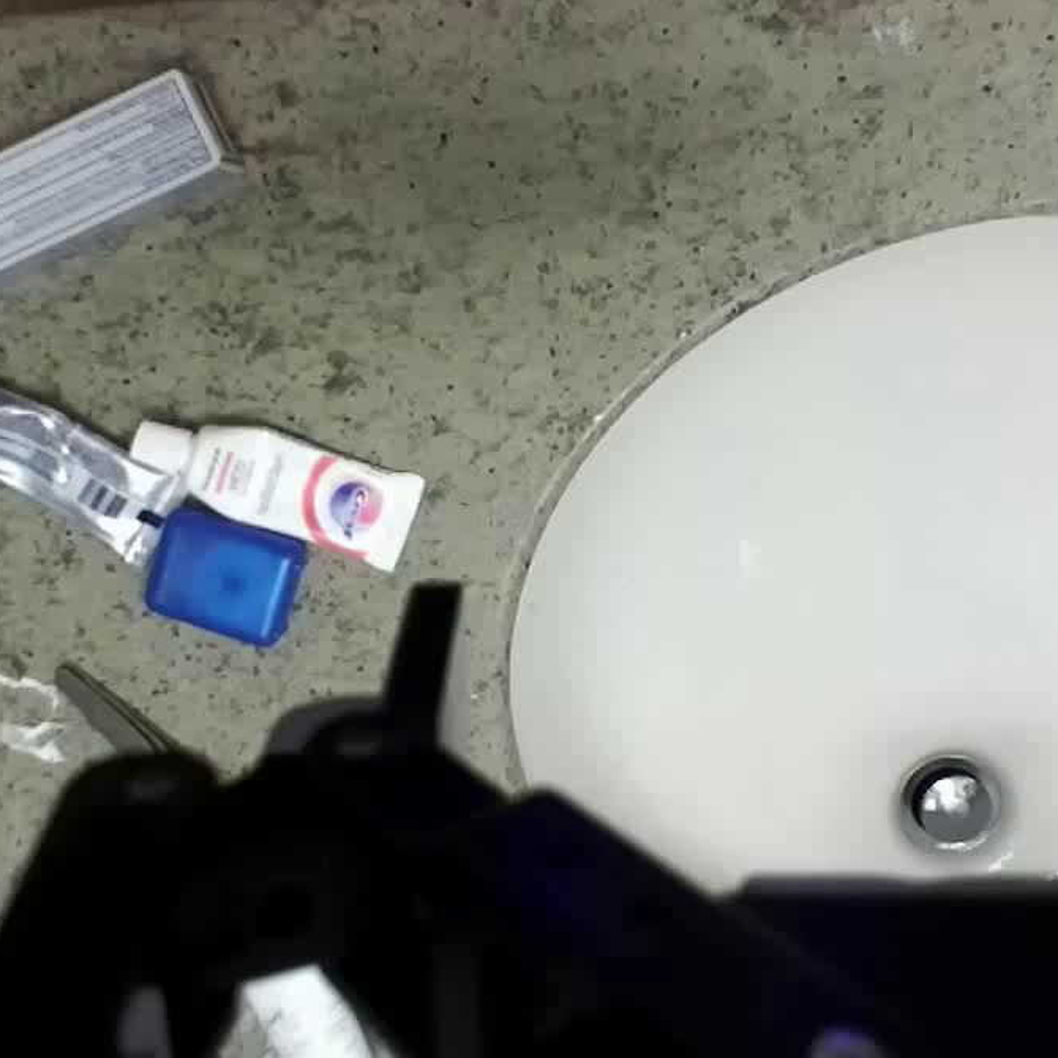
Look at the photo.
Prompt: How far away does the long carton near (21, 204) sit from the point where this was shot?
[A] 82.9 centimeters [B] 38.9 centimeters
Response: B

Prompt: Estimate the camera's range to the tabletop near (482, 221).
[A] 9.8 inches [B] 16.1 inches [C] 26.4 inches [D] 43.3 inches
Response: B

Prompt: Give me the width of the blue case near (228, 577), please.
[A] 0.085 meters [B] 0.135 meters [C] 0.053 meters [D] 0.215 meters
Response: C

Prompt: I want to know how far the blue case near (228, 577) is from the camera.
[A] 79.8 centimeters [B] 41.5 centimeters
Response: B

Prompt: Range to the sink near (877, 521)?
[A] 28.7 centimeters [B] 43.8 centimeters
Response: B

